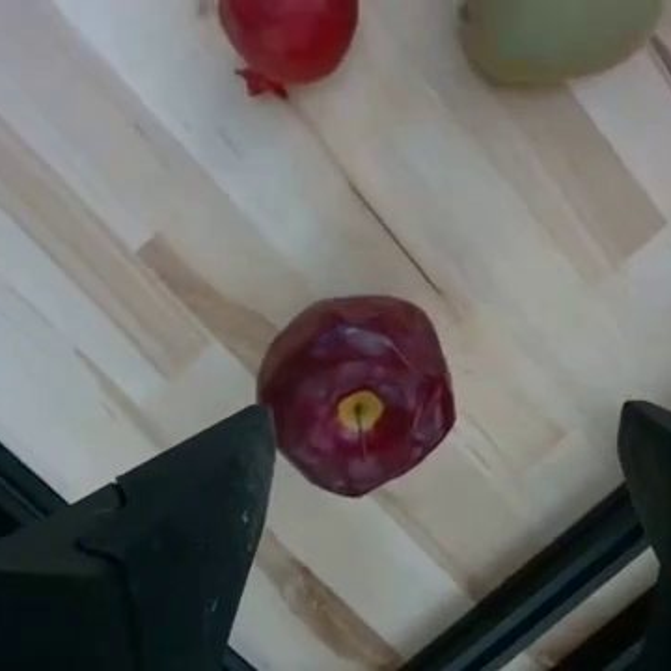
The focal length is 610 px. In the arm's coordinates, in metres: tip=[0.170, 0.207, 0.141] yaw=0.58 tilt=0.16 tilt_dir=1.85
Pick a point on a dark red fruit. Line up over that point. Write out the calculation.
Dark red fruit: at (289, 36)
Spot straight below the gripper: (424, 333)
Error right in the picture ≈ -0.043 m
Error up in the picture ≈ 0.094 m
Picture right, in the arm's axes = (cos(yaw), sin(yaw)) = (cos(0.58), sin(0.58)) = (0.836, 0.548)
Picture up, in the arm's axes = (-sin(yaw), cos(yaw)) = (-0.548, 0.836)
Move = error right · picture right + error up · picture up = -0.043 · (0.836, 0.548) + 0.094 · (-0.548, 0.836) = (-0.087, 0.055) m
Target = tip + move = (0.170, 0.207) + (-0.087, 0.055) = (0.083, 0.262) m
Distance to move = √((-0.087)² + 0.055²) = 0.103 m
Lined up already (within 0.02 m)? 0.103 ≥ 0.02, so no
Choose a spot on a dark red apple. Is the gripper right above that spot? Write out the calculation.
Dark red apple: at (356, 392)
Spot straight below the gripper: (424, 333)
Error right in the picture ≈ -0.022 m
Error up in the picture ≈ -0.015 m
Picture right, in the arm's axes = (cos(yaw), sin(yaw)) = (cos(0.58), sin(0.58)) = (0.836, 0.548)
Picture up, in the arm's axes = (-sin(yaw), cos(yaw)) = (-0.548, 0.836)
Move = error right · picture right + error up · picture up = -0.022 · (0.836, 0.548) + (-0.015) · (-0.548, 0.836) = (-0.010, -0.025) m
Target = tip + move = (0.170, 0.207) + (-0.010, -0.025) = (0.160, 0.182) m
Distance to move = √((-0.010)² + (-0.025)²) = 0.027 m
Lined up (within 0.02 m)? 0.027 ≥ 0.02, so no
